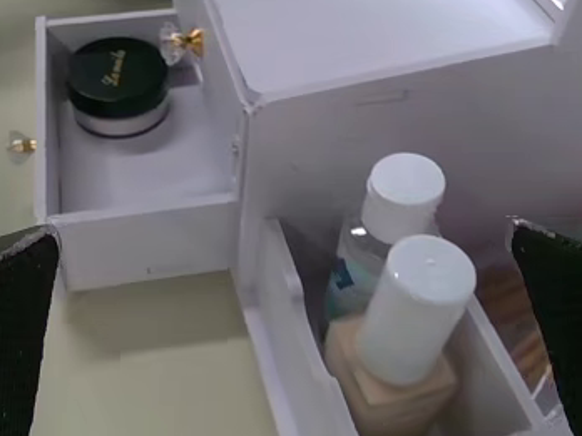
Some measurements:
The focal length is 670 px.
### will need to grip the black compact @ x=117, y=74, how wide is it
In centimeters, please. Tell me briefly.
roughly 5.1 cm

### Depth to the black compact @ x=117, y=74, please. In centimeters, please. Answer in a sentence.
I'd say 34.4 cm.

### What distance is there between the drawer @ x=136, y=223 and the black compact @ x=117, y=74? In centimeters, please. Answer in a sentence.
The distance is about 10.4 cm.

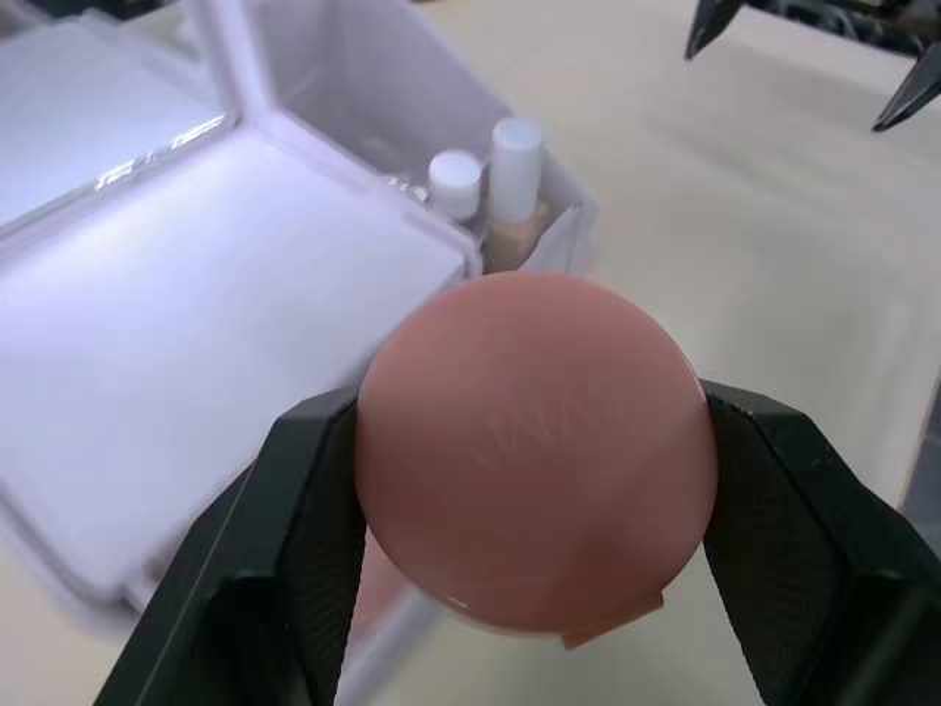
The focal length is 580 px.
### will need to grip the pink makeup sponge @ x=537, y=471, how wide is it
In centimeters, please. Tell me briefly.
roughly 5.2 cm

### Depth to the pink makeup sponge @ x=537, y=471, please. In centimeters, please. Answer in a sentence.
I'd say 7.7 cm.

